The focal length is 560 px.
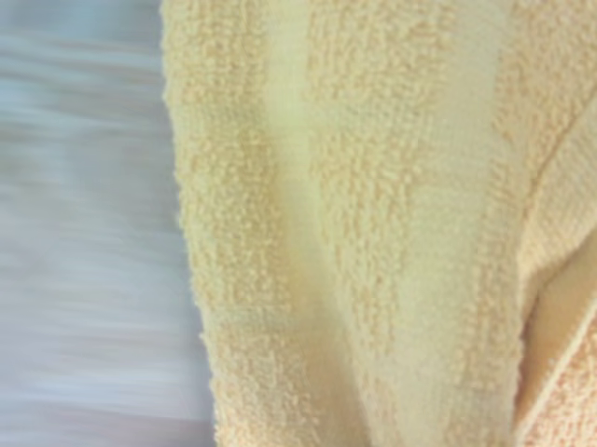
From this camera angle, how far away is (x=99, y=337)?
0.498 ft

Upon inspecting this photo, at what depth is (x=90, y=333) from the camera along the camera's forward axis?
152 mm

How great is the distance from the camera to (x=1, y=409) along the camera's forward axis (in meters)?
0.156
